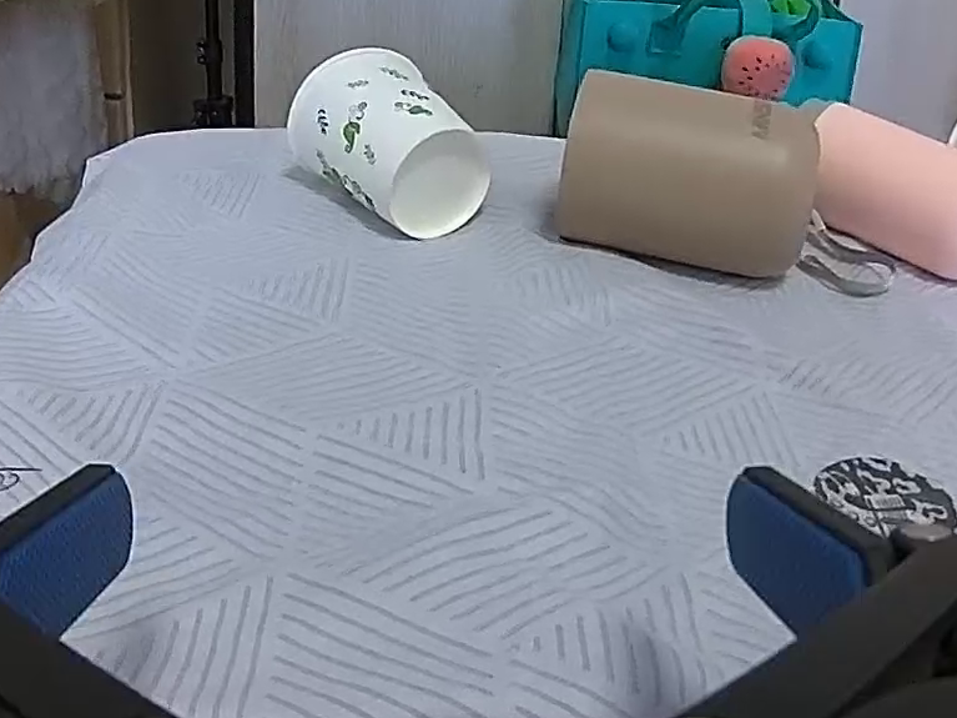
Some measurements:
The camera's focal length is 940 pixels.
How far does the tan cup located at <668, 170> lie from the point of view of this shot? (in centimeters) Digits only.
36.4
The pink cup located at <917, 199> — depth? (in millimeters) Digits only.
390
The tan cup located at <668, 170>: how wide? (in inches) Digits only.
2.9
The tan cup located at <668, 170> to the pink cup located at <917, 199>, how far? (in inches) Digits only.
5.3
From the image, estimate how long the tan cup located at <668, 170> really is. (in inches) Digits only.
4.1
